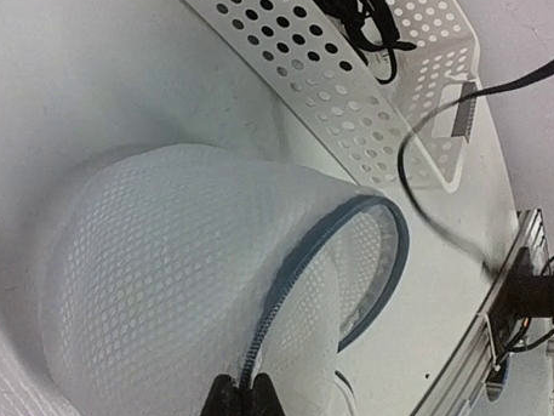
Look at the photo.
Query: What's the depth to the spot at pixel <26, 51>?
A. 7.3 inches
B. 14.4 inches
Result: A.
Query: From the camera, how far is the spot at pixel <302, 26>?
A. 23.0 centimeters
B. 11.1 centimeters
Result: A.
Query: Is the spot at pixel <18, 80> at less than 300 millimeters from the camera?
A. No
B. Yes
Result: B.
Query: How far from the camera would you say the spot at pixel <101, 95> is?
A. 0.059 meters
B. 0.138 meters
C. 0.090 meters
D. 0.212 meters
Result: D.
